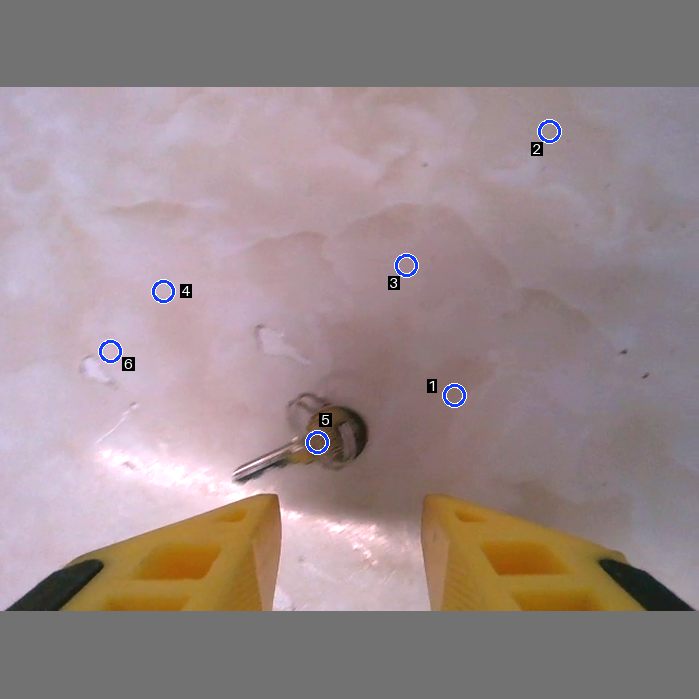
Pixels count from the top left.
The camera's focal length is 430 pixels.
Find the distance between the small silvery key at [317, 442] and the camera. 0.115 m
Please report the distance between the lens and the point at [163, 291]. 0.115 m
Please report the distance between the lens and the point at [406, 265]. 0.109 m
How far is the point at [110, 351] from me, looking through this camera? 0.118 m
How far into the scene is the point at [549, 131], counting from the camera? 0.103 m
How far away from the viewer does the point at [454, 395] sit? 0.111 m
